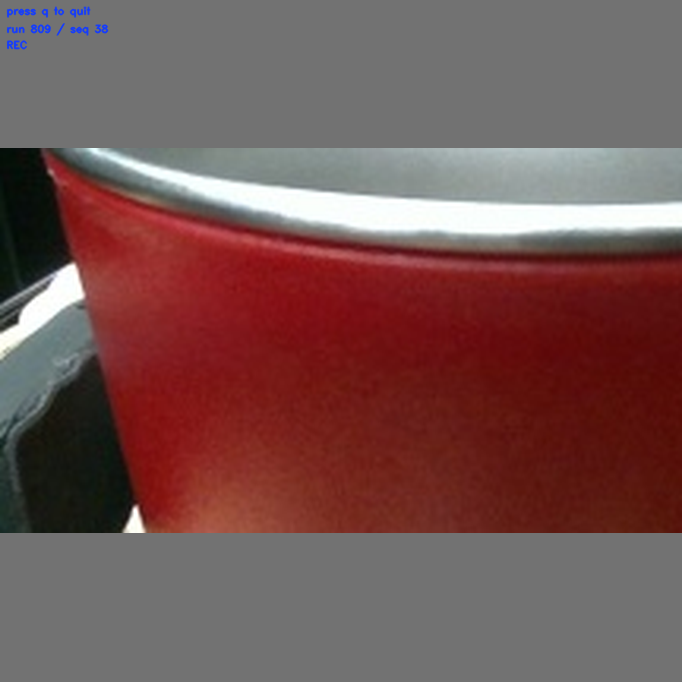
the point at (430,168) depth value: 0.119 meters
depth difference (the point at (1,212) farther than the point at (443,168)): 1.217 meters
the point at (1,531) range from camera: 0.073 meters
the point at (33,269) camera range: 1.428 meters
